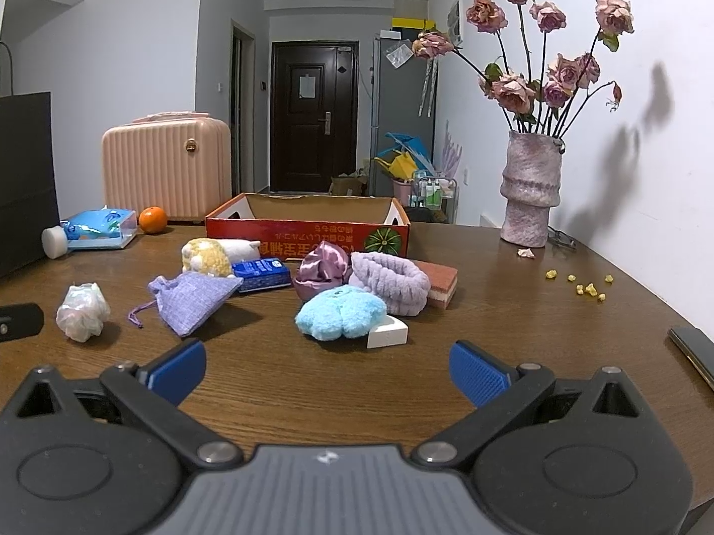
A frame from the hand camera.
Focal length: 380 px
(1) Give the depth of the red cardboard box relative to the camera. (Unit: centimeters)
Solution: 58.1 cm
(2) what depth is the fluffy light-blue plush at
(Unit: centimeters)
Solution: 38.3 cm
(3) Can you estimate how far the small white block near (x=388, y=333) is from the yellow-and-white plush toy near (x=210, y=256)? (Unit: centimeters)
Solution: 25.1 cm
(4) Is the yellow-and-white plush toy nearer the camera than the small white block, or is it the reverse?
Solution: The small white block
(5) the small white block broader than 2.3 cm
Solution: Yes
